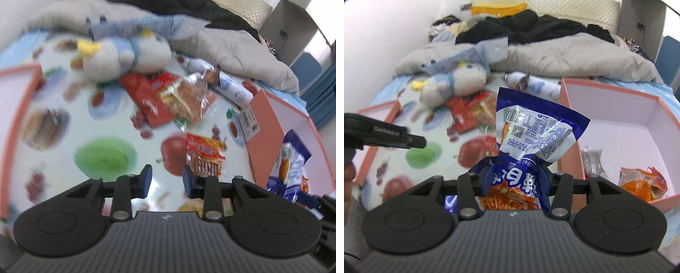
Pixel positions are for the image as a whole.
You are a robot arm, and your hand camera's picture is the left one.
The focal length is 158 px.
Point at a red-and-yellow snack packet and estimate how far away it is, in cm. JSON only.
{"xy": [205, 155], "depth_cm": 31.4}
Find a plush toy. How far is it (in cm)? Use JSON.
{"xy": [126, 56], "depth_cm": 28.4}
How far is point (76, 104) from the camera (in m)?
0.281
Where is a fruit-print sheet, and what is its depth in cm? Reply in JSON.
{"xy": [109, 130], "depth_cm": 27.7}
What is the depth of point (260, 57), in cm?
58.4
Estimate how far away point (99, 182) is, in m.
0.090
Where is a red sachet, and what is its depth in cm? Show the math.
Position in the image: (146, 102)
Edges: (136, 106), (155, 93)
Size in the image = √((155 - 136)² + (106 - 93)²) = 23 px
Real size ≈ 4.9 cm
Depth = focal length · real size / size in the image = 158 · 4.9 / 23 = 33.7 cm
